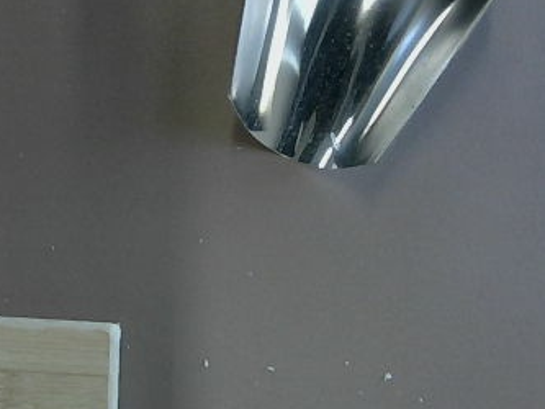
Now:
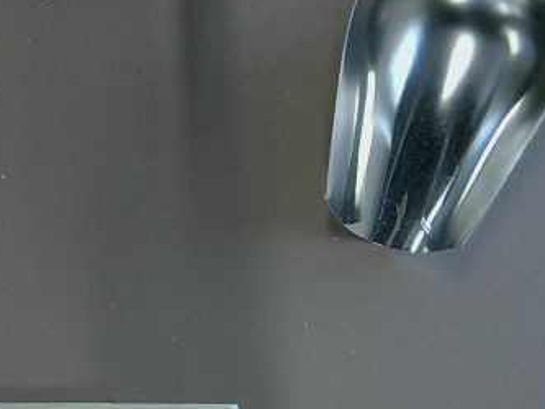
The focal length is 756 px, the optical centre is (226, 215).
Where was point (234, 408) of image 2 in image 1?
[115, 327]
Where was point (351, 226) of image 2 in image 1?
[257, 134]
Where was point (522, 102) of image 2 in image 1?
[456, 4]
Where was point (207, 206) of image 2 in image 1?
[99, 102]
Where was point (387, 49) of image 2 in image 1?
out of view
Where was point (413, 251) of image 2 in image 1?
[321, 166]
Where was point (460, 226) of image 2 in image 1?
[375, 141]
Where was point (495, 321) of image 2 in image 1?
[405, 250]
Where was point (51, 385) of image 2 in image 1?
out of view
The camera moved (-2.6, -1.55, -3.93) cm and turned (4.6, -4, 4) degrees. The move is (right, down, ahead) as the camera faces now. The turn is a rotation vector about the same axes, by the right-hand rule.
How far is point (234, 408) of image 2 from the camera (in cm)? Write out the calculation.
Same point in image 1: (115, 327)
Lens distortion: small
Corrected for the turn = (115, 327) rotated by (-4.6, 4, -4) degrees = (177, 395)
Disparity in x = 177 − 234 = -57 px
Pixels from centre = 177 − 226 = -49 px
Depth = (focal length × move right − pixels from centre × move ahead) / disparity = (756 × (-2.6) − (-49) × (-3.93)) / (-57) = (-1965.6 − 192.57) / (-57) = -2158.17 / (-57) = 37.9 cm
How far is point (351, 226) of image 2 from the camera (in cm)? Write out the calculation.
Same point in image 1: (257, 134)
Lens distortion: small
Corrected for the turn = (257, 134) rotated by (-4.6, 4, -4) degrees = (306, 191)
Disparity in x = 306 − 351 = -45 px
Pixels from centre = 306 − 226 = 80 px
Depth = (focal length × move right − pixels from centre × move ahead) / disparity = (756 × (-2.6) − 80 × (-3.93)) / (-45) = (-1965.6 − (-314.4)) / (-45) = -1651.2 / (-45) = 36.7 cm
